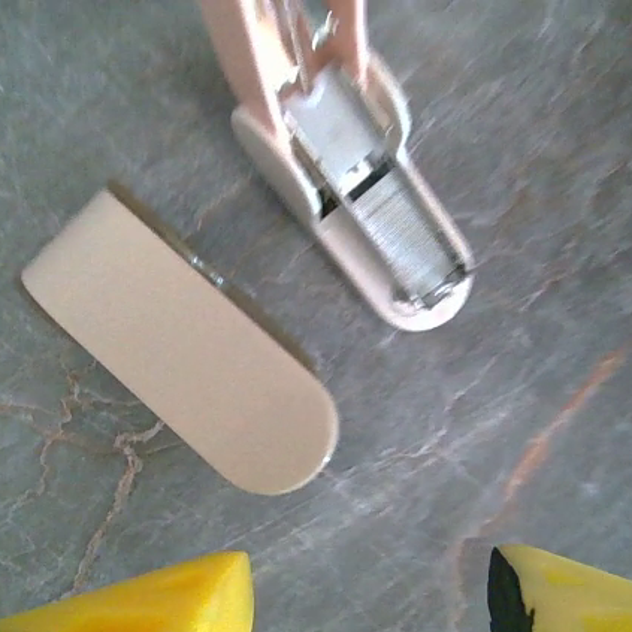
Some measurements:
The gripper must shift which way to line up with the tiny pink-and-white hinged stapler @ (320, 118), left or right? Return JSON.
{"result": "left"}

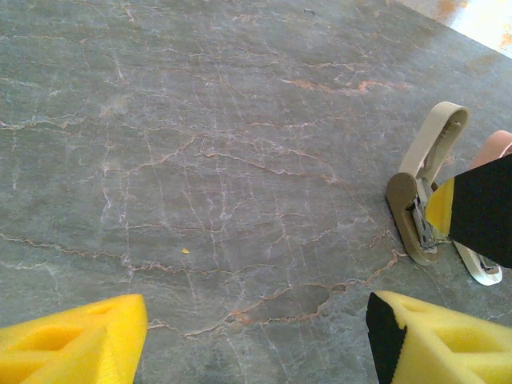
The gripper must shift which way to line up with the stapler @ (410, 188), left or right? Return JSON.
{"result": "right"}

